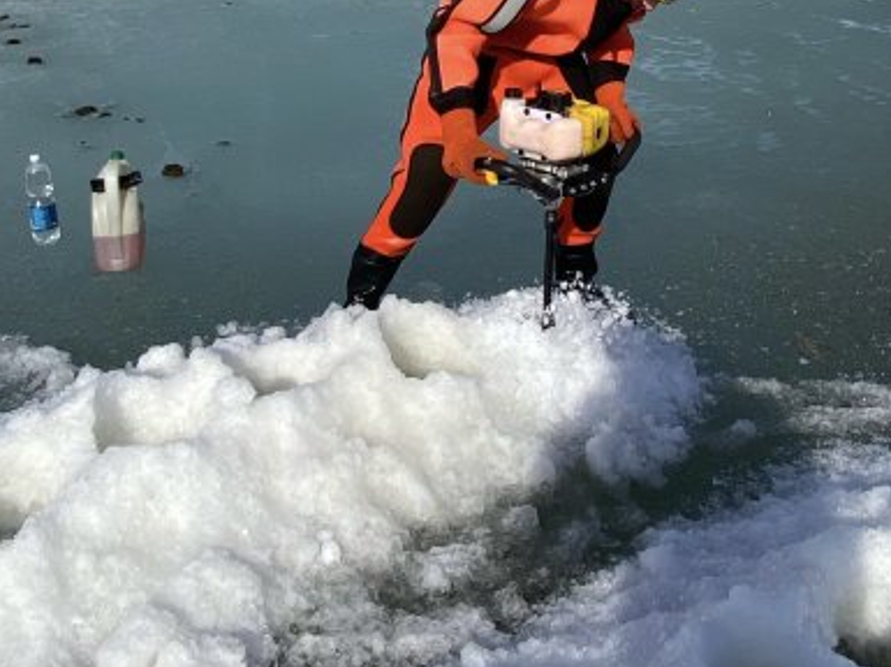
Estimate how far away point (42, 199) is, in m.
4.520
